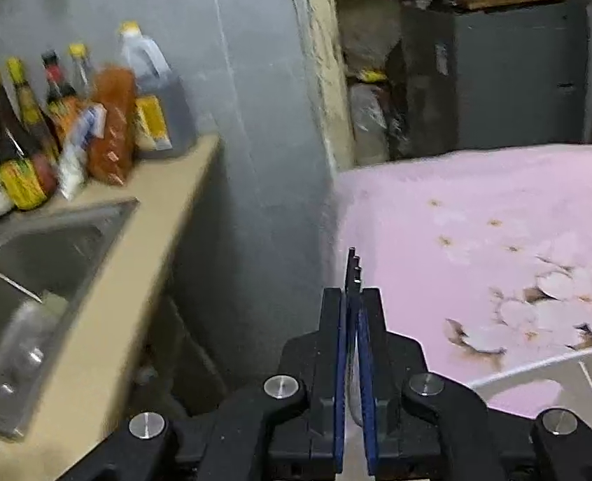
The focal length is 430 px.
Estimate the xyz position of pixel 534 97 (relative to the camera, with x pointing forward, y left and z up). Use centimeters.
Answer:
(109.7, -71.0, 41.8)

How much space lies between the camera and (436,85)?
48.86 inches

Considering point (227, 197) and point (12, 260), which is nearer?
point (12, 260)

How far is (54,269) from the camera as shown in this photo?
0.653 metres

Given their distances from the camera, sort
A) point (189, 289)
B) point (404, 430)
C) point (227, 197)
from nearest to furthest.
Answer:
point (404, 430) → point (227, 197) → point (189, 289)

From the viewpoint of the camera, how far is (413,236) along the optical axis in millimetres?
442

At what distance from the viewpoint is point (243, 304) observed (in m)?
1.055

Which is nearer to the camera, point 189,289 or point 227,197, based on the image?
point 227,197

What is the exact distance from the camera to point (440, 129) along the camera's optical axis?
1.321 metres

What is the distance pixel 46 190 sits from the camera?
681mm

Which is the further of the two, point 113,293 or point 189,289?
point 189,289

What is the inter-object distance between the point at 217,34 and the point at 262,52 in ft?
0.295

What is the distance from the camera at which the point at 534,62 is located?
1.038 m

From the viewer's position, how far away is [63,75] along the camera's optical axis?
714mm

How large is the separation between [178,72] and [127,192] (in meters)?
0.251

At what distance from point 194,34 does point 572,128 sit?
1173 millimetres

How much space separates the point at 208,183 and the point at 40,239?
366mm

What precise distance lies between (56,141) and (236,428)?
0.849m

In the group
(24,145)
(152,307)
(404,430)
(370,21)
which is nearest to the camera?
(404,430)

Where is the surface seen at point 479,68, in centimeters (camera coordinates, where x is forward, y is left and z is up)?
(104.8, -50.4, 47.0)

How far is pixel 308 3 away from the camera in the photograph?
67.7cm

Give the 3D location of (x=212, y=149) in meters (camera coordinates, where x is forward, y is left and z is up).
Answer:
(0.753, 0.152, 0.160)

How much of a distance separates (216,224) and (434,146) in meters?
0.870
